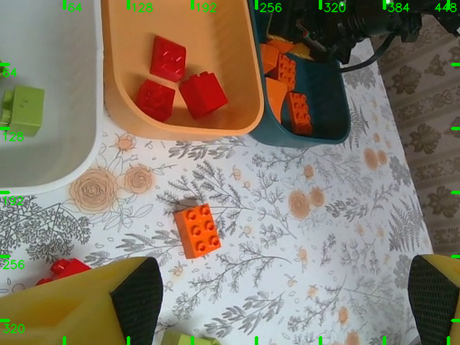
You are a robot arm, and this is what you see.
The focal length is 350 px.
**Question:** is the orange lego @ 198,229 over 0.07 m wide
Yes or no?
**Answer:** no

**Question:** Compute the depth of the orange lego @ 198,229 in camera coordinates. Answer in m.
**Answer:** 0.35

